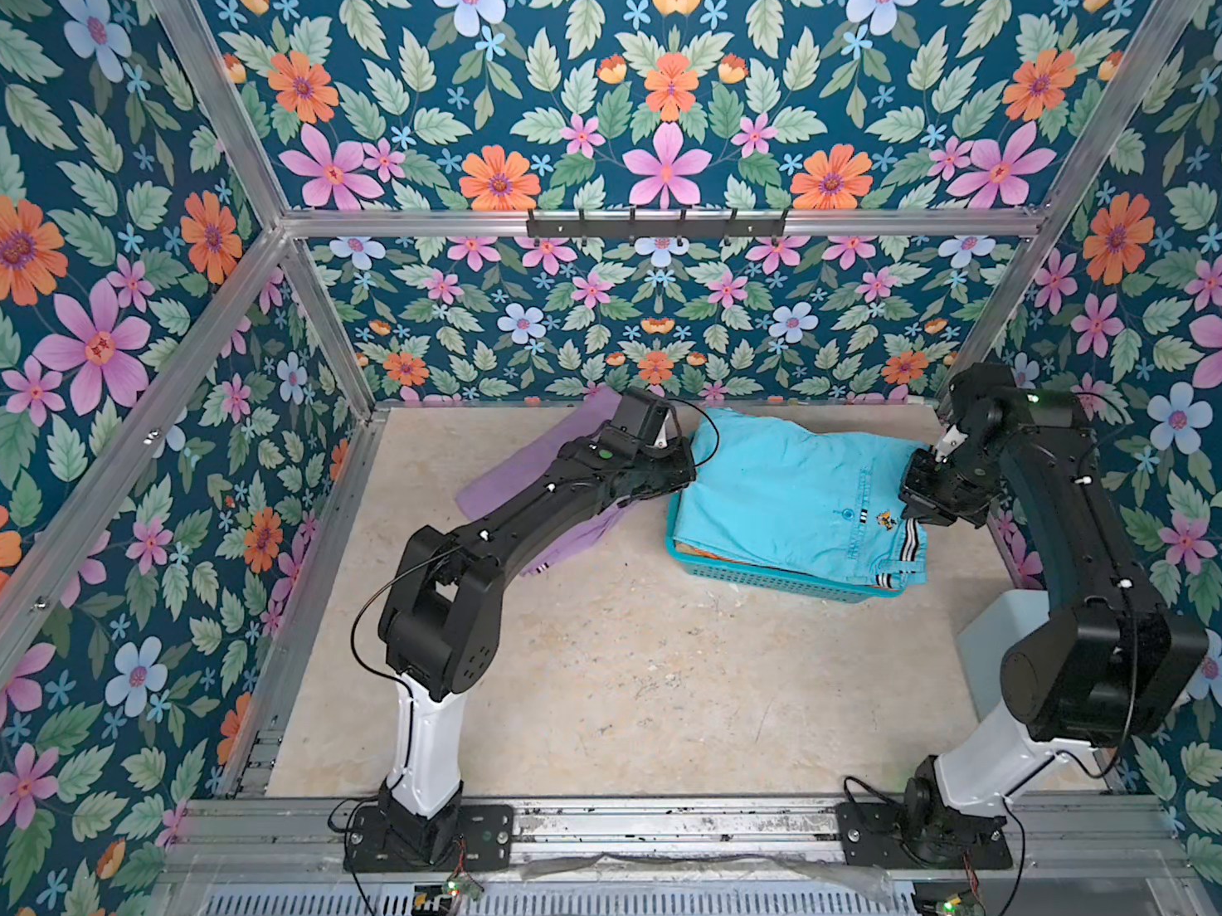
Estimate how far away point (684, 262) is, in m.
1.032
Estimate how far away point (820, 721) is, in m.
0.841
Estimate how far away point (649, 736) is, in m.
0.830
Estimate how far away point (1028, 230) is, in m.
0.949
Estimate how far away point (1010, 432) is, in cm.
57.5
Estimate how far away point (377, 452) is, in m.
1.160
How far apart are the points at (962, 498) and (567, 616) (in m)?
0.574
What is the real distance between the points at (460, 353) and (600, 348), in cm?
26.8
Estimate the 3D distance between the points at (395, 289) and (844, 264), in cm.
78.0
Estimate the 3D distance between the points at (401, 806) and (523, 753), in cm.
20.8
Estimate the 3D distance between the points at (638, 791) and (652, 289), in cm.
78.4
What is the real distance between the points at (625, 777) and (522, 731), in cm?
15.4
